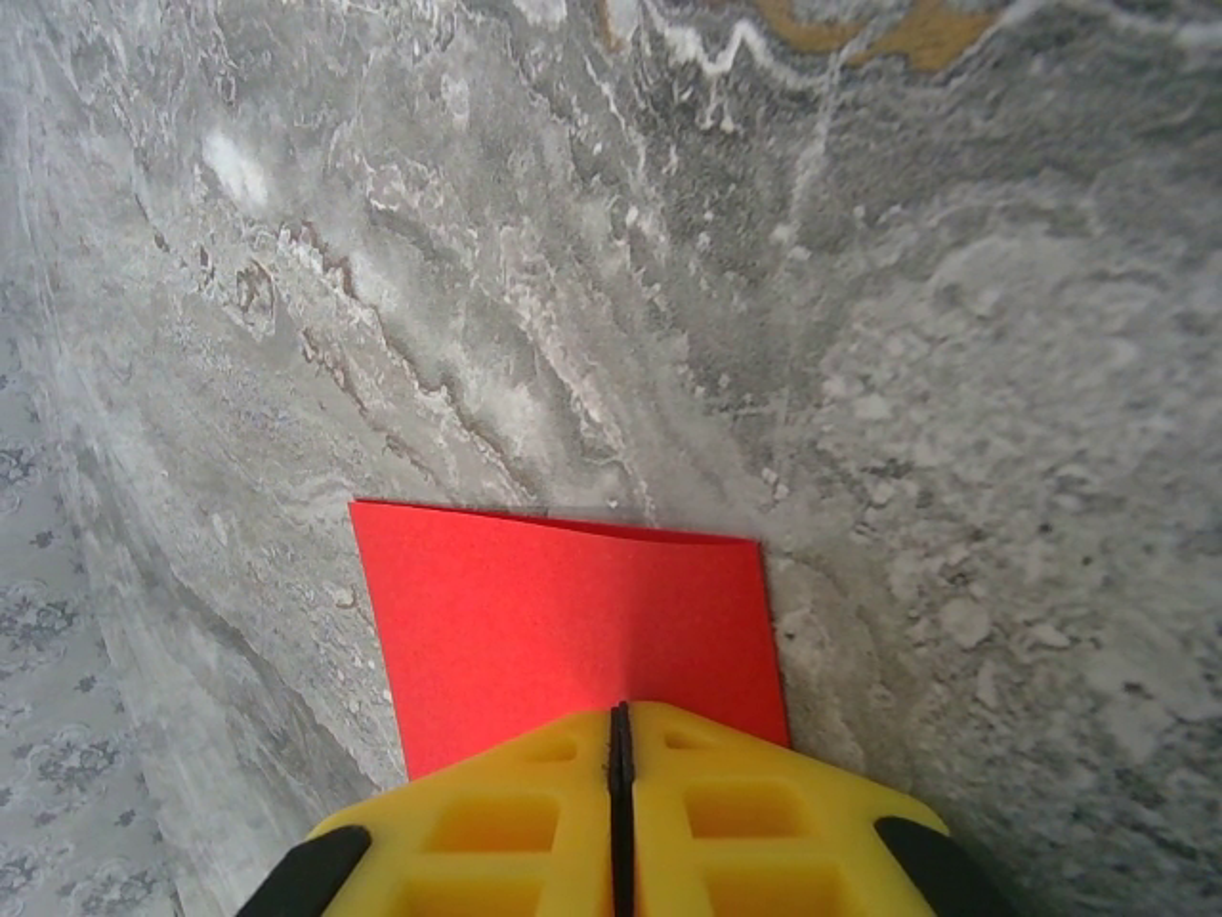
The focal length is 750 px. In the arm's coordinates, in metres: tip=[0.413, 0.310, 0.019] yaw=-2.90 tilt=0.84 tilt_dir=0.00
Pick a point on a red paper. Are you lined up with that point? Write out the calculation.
Red paper: at (520, 621)
Spot straight below the gripper: (640, 730)
Offset right in the image ≈ -0.022 m
Offset up in the image ≈ 0.008 m
Image right, in the arm's axes = (cos(yaw), sin(yaw)) = (cos(-2.90), sin(-2.90)) = (-0.971, -0.239)
Image up, in the arm's axes = (-sin(yaw), cos(yaw)) = (0.239, -0.971)
Move = offset right * image right + offset up * image up = -0.022 * (-0.971, -0.239) + 0.008 * (0.239, -0.971) = (0.023, -0.003) m
Goal = tip + move = (0.413, 0.310) + (0.023, -0.003) = (0.436, 0.307) m
Distance to move = sqrt(0.023^2 + (-0.003)^2) = 0.023 m
Lined up (within 0.02 m)? 0.023 >= 0.02, so no
